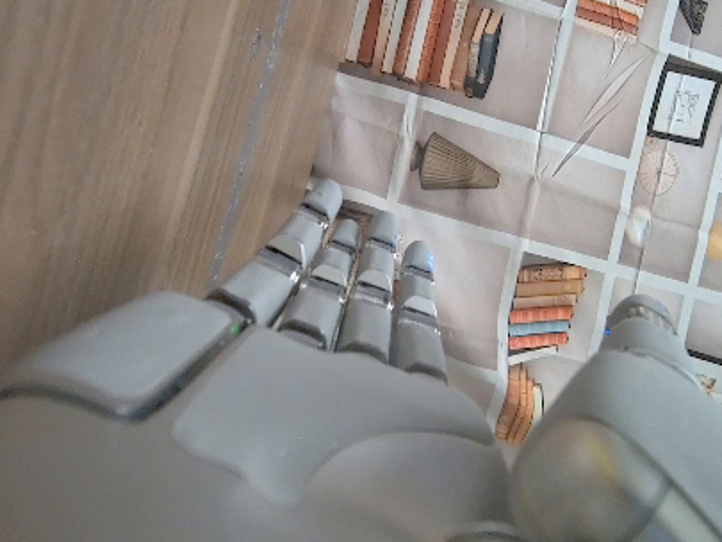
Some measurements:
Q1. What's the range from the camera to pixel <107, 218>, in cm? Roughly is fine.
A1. About 18 centimetres from the camera.

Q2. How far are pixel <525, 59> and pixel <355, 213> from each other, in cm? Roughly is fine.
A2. roughly 33 centimetres

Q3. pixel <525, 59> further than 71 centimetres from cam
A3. no

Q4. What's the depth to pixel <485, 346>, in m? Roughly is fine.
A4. Roughly 0.58 metres.

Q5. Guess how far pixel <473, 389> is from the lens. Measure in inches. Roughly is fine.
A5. That's 23 inches.

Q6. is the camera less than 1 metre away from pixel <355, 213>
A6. yes

